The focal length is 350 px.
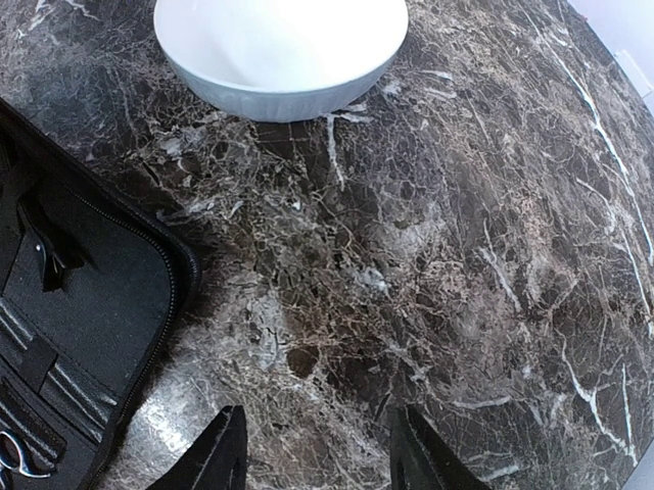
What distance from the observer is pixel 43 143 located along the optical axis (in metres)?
0.139

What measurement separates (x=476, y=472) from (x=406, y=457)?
140 mm

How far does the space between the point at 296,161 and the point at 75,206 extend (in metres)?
0.117

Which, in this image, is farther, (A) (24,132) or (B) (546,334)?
(B) (546,334)

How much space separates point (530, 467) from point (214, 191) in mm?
264

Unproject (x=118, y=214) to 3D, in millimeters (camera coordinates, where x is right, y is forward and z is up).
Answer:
(-85, 133, 13)

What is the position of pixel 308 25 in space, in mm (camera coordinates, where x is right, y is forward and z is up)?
(-6, 177, 129)

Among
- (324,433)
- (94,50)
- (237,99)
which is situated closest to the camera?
(237,99)

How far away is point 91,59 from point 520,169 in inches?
11.90

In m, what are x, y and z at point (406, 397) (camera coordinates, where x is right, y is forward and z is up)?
(0.047, 0.170, -0.081)

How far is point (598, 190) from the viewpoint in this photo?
0.716 ft

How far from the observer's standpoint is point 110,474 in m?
0.140

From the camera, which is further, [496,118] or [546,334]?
[496,118]

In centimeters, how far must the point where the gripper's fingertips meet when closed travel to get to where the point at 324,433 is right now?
8.1

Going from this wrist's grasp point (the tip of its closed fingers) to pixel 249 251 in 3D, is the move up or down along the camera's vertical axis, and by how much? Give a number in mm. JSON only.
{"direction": "up", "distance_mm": 49}

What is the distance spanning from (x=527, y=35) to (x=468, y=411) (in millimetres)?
314

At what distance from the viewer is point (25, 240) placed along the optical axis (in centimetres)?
14.0

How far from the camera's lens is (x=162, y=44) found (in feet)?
0.386

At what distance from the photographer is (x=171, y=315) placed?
13.0 centimetres

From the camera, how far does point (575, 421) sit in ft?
0.595

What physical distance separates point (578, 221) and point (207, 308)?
0.255 m

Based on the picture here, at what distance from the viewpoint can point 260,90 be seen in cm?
11.9

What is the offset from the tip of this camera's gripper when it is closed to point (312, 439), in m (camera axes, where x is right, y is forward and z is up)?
(-0.003, 0.067, -0.047)

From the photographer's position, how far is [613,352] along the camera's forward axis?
0.641ft

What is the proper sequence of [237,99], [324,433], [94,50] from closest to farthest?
[237,99] < [324,433] < [94,50]

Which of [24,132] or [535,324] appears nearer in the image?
[24,132]

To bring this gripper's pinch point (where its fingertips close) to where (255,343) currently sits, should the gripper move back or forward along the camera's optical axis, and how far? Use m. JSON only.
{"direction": "forward", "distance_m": 0.072}
